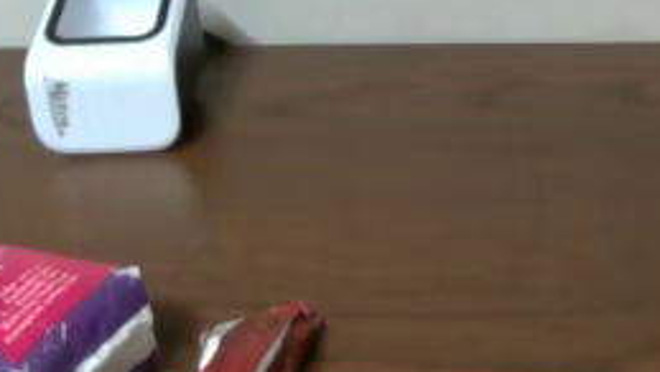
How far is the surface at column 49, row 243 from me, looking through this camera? Approximately 433 mm.
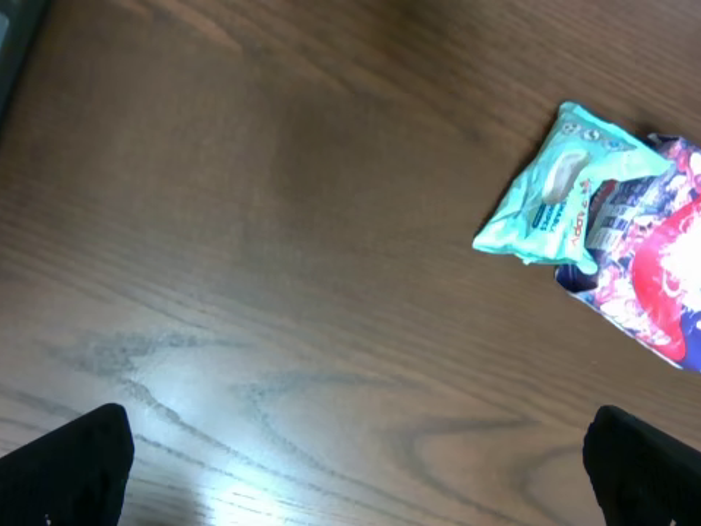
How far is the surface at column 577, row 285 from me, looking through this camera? Approximately 315 mm.
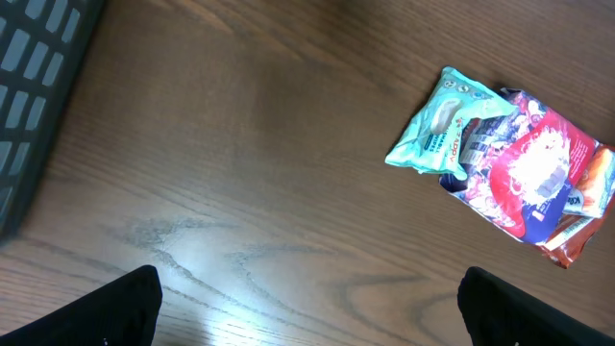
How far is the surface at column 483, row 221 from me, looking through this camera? Approximately 370 mm.
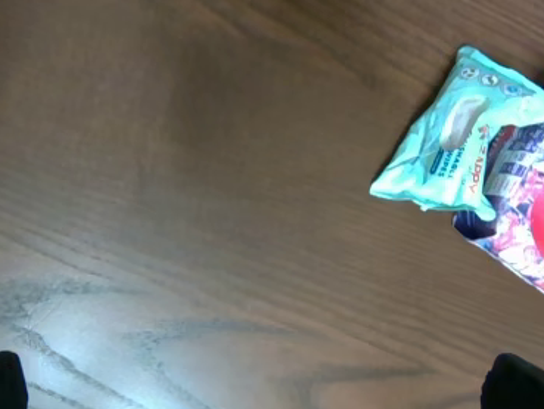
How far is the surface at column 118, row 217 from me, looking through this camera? Approximately 310 mm.
